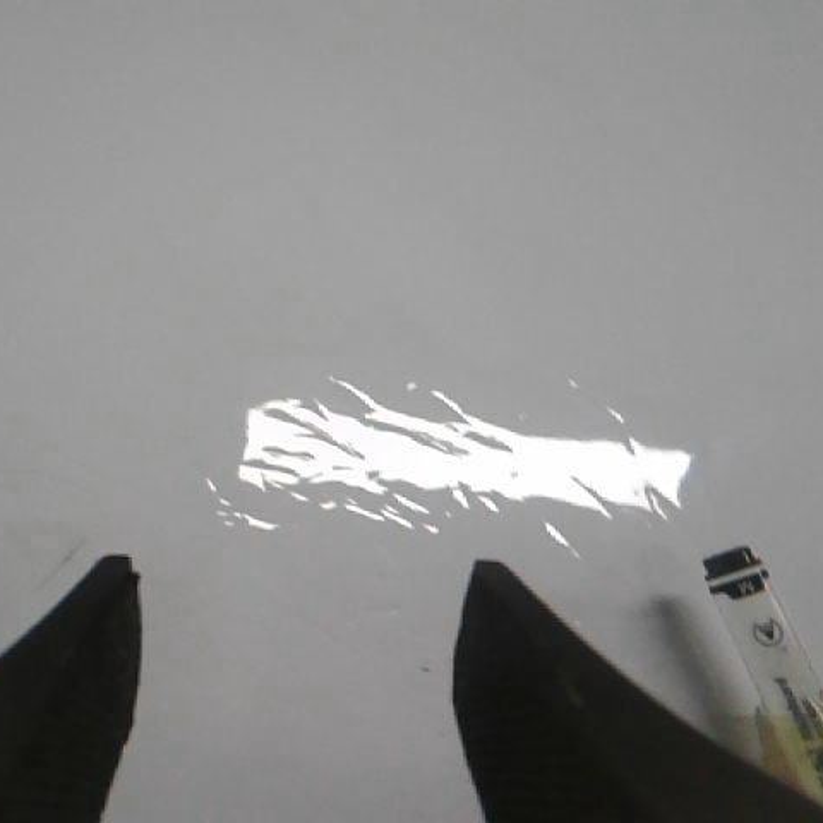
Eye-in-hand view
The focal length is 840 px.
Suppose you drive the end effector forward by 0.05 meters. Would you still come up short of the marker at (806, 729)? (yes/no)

yes

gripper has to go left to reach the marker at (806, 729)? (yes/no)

no

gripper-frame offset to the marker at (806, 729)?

right by 0.128 meters, then down by 0.087 meters, then forward by 0.072 meters

